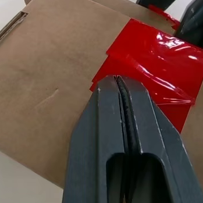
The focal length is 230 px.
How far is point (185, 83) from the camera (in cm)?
10.5
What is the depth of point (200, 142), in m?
0.09
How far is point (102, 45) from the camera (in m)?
0.11
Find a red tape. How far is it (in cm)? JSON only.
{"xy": [159, 68], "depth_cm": 10.8}
